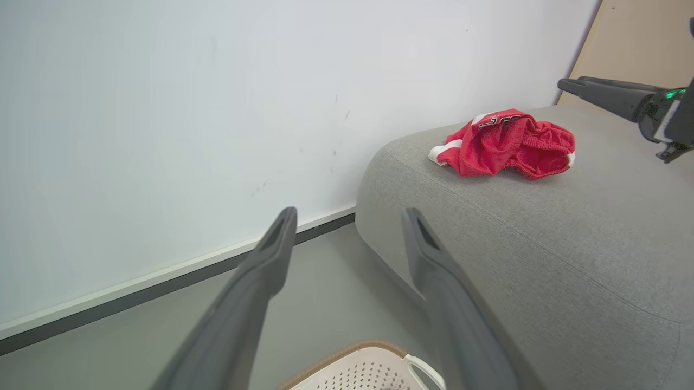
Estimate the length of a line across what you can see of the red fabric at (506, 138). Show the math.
Physical span: about 8.7 cm
Endpoints: (505, 167), (508, 109)
Span in the image = sqrt((508 - 505)^2 + (167 - 109)^2) = 58 px
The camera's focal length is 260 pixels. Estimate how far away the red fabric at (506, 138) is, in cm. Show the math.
Depth = focal length * physical span / span in the image = 260 * 8.7 / 58 = 39.0 cm
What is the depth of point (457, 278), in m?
0.079
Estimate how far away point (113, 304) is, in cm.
50.5
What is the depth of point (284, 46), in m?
0.462
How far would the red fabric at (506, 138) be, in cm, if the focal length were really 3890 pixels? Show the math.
Depth = focal length * physical span / span in the image = 3890 * 8.7 / 58 = 583.5 cm
